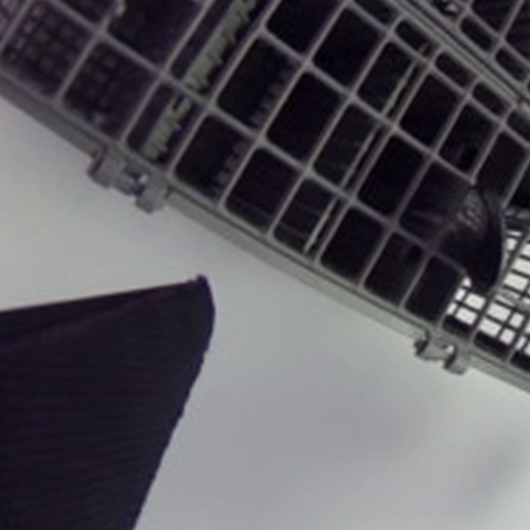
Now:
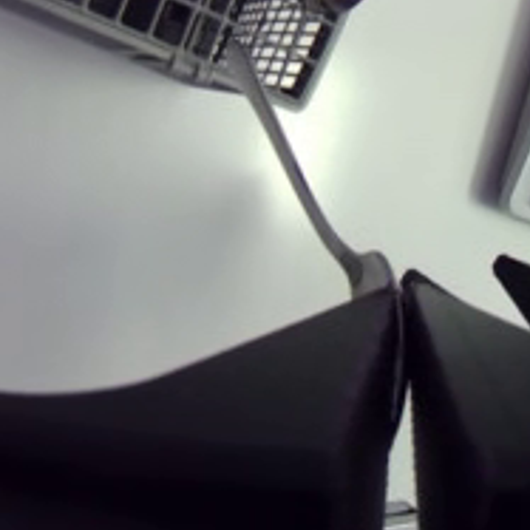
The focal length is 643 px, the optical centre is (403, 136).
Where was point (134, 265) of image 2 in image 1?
[263, 492]
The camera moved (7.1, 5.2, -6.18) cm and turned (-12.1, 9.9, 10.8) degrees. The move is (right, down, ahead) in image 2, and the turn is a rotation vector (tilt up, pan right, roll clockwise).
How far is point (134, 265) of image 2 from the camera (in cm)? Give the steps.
In image 1: (263, 492)
Lens distortion: too large to triangulate
Depth ~ 35.6 cm
